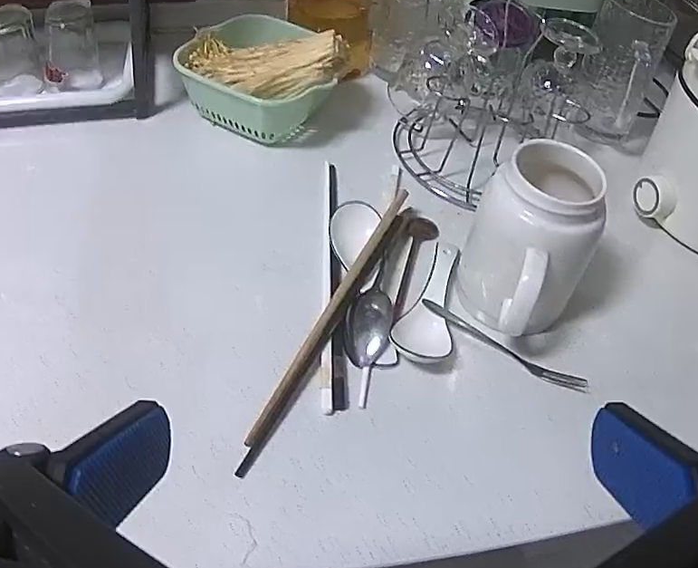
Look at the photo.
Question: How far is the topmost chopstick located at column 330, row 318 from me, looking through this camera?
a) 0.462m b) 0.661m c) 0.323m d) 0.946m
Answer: a

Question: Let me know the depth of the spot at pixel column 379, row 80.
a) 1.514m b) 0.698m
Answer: b

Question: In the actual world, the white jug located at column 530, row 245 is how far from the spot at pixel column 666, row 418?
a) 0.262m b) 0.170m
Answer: b

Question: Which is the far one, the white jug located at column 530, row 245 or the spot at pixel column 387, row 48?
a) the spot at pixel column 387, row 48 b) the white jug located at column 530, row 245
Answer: a

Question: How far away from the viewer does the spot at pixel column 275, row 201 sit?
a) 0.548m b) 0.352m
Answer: a

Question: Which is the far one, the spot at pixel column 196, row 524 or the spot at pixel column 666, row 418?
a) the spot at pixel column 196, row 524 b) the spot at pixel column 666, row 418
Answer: b

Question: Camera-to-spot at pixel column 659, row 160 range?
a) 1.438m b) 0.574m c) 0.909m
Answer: b

